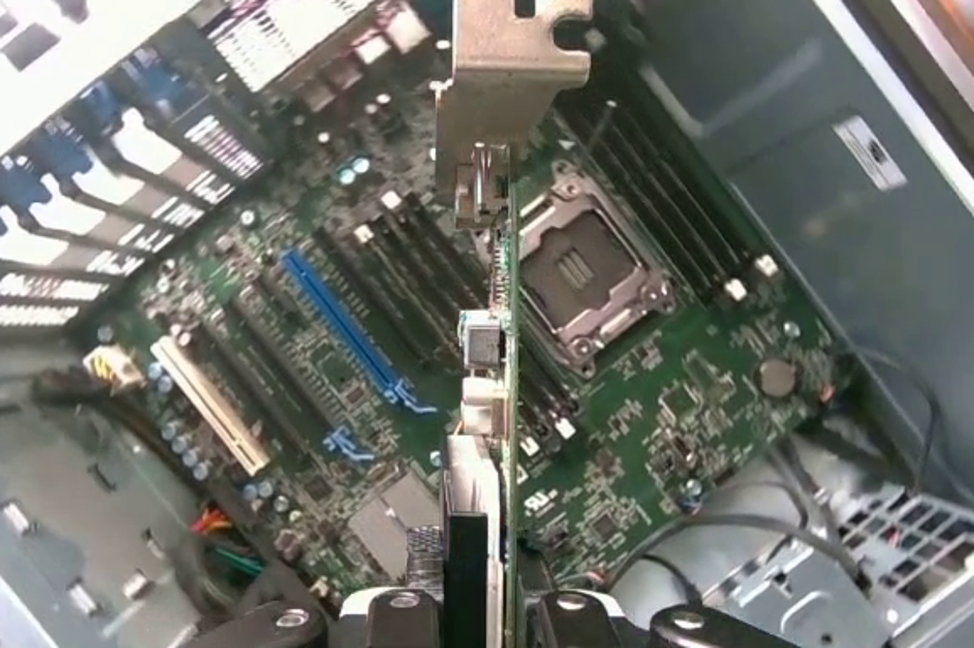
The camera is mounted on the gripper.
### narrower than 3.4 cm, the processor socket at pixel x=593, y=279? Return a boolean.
false

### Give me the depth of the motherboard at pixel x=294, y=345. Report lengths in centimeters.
35.9 cm

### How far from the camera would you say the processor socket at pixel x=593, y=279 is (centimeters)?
35.5 cm

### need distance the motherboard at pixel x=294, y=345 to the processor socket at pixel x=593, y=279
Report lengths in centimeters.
16.4 cm

